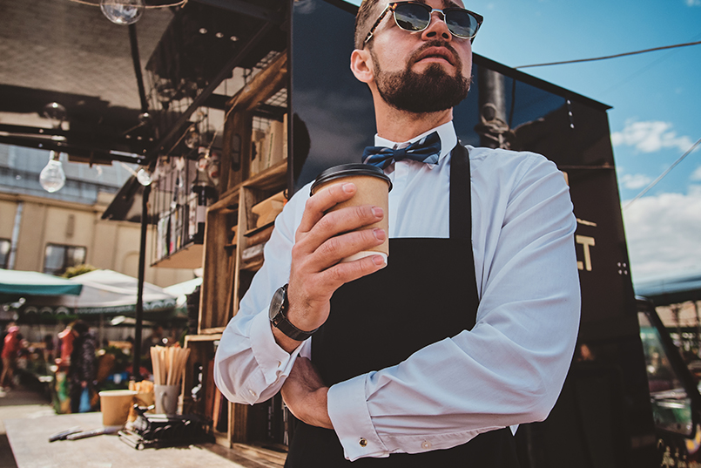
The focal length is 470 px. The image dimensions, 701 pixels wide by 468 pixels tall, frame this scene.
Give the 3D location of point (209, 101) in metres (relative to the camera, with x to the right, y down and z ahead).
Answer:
(-1.00, -0.94, 3.30)

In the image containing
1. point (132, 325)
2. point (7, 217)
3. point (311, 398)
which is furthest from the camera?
point (7, 217)

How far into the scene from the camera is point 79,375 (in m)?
8.16

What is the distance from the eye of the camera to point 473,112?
8.57ft

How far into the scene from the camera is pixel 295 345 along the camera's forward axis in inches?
44.3

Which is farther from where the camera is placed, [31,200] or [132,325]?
[31,200]

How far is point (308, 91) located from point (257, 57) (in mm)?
794

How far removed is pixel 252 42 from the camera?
2.50 meters

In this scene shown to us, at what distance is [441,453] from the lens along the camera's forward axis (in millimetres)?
1095

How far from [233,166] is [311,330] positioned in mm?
2209

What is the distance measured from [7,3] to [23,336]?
76.8 ft

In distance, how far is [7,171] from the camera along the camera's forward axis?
25.2 meters

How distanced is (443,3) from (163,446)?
2.47 m

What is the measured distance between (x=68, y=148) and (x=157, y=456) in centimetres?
325

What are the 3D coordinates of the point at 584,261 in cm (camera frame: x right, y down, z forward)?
(133, 15, 270)

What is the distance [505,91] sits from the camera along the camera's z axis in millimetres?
2763

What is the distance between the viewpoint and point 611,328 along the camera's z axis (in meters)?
2.69

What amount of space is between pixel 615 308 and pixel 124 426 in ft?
9.99

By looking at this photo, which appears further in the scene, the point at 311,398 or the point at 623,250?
the point at 623,250

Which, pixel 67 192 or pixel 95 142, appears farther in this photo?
pixel 67 192

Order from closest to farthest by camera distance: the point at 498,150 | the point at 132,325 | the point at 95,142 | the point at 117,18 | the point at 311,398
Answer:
the point at 311,398 → the point at 498,150 → the point at 117,18 → the point at 95,142 → the point at 132,325

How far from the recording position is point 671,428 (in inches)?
119

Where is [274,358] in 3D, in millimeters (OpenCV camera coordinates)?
(-183, 300, 1141)
